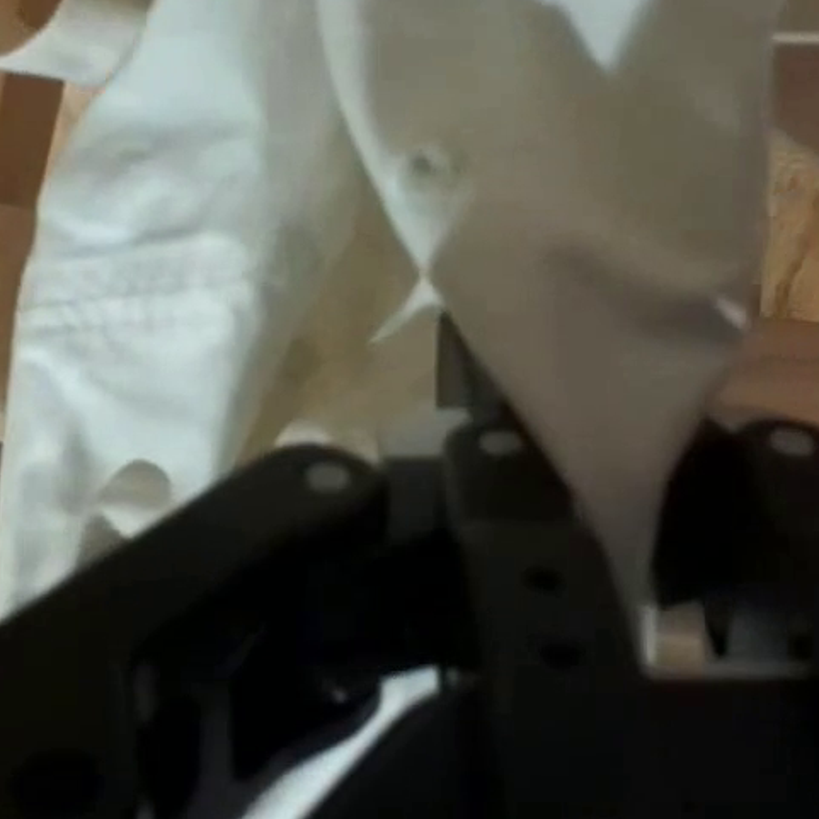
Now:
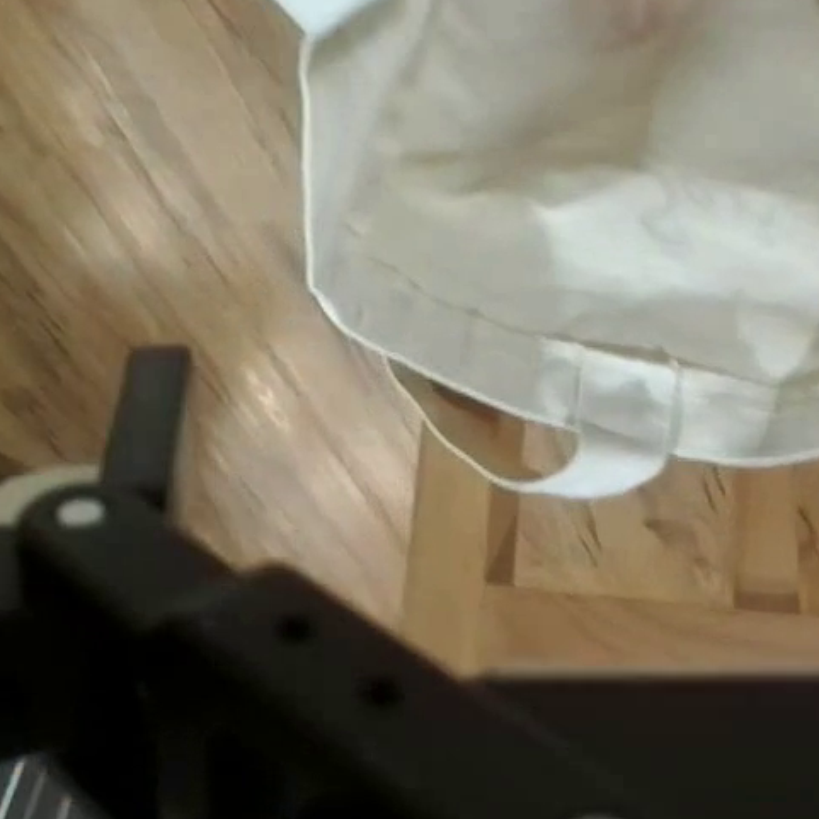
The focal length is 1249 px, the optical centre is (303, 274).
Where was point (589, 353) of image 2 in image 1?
out of view
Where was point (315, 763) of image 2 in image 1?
on the gripper
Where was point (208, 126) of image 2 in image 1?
out of view
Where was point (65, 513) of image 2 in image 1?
on the gripper
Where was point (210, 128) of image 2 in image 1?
out of view
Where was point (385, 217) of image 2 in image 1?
out of view
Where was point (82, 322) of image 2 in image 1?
out of view
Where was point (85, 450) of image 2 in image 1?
out of view
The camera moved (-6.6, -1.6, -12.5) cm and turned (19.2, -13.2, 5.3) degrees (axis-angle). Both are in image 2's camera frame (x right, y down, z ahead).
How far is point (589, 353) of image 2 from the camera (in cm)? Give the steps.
In image 1: out of view, so can't triangulate
Estimated depth: about 36.1 cm
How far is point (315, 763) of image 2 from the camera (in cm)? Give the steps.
In image 1: it moves with the camera, so can't triangulate
Estimated depth: about 8.1 cm
